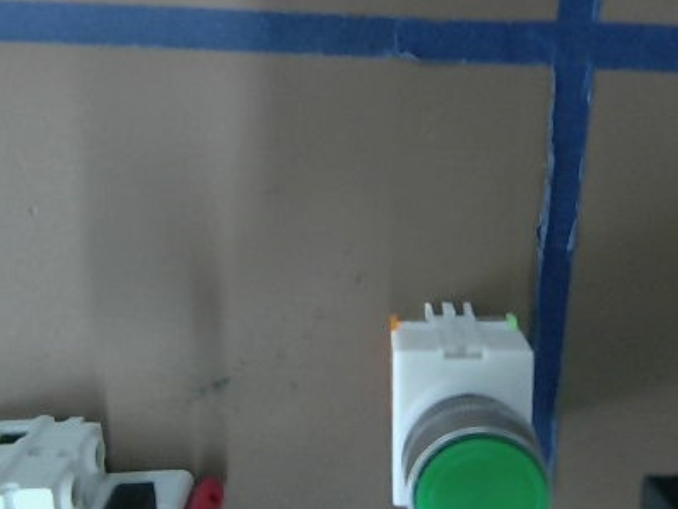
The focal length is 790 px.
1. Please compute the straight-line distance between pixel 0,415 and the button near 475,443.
13.0 centimetres
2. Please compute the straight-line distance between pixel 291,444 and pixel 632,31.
13.5 centimetres
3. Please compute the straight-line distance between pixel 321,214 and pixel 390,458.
6.9 centimetres
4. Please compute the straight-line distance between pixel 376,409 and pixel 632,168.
8.9 centimetres
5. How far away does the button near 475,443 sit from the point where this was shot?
15.3 centimetres
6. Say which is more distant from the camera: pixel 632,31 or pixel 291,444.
pixel 291,444
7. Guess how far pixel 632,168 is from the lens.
19.3 centimetres
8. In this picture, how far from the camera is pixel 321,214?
19.7 centimetres
